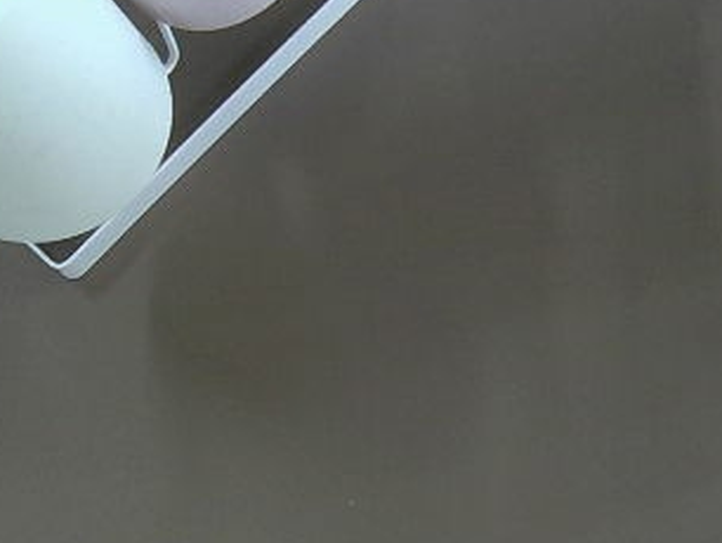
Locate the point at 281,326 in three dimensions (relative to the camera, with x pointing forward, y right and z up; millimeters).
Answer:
(388, -28, -20)

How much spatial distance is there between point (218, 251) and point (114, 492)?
9.2 cm

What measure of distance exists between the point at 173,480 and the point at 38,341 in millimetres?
71

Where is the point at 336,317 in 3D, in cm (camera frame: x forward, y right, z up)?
(38.7, -0.9, -1.6)

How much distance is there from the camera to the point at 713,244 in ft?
1.244

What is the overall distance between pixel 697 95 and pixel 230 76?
169 millimetres

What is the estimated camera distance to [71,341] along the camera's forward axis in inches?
15.57

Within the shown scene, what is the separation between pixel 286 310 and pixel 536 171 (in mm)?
102

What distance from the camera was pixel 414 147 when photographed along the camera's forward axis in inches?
15.81

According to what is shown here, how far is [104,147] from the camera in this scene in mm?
293

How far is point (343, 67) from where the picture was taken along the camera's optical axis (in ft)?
1.355

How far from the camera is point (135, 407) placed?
15.20 inches

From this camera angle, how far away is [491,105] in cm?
40.2

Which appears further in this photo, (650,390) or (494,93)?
(494,93)

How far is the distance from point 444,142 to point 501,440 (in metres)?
0.109

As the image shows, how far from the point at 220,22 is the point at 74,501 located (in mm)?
170

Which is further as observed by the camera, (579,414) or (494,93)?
(494,93)

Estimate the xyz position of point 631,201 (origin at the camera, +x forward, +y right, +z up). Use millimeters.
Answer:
(387, 95, 24)

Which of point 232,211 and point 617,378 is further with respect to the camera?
point 232,211

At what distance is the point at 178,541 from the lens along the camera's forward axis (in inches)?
14.62

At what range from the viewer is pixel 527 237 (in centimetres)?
38.8
